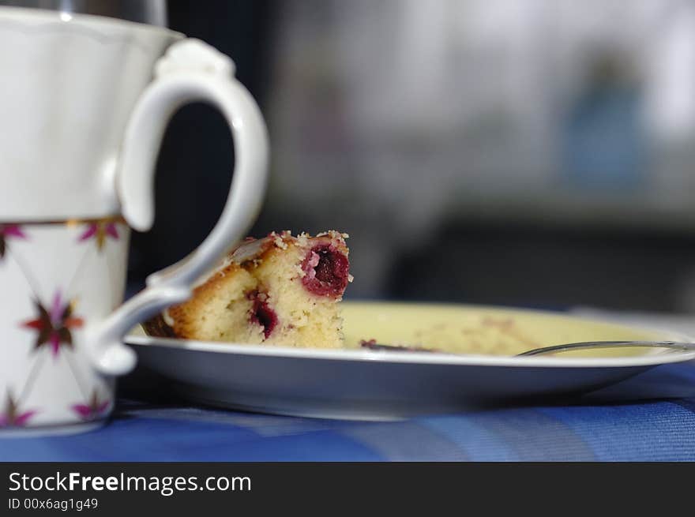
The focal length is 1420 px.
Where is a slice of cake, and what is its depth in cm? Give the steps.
Pixel: (268, 295)
Endpoints: (144, 328), (348, 271)
Span in pixels = sqrt((348 - 144)^2 + (328 - 271)^2) = 212 px
Real span: about 6.8 cm
Distance from the camera = focal length * real span / span in pixels = 1420 * 6.8 / 212 = 45.5 cm
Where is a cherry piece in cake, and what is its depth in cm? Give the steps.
Pixel: (325, 271)
Endpoints: (322, 244), (328, 295)
Span in pixels = sqrt((328 - 322)^2 + (295 - 244)^2) = 51 px
Real span: about 1.7 cm
Distance from the camera = focal length * real span / span in pixels = 1420 * 1.7 / 51 = 47.3 cm
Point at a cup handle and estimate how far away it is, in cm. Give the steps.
Pixel: (137, 183)
Endpoints: (125, 372), (220, 53)
Span in pixels = sqrt((220 - 125)^2 + (372 - 53)^2) = 333 px
Real span: about 8.8 cm
Distance from the camera = focal length * real span / span in pixels = 1420 * 8.8 / 333 = 37.5 cm
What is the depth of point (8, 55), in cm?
36.7
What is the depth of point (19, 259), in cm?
37.8
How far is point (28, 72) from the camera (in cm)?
36.9
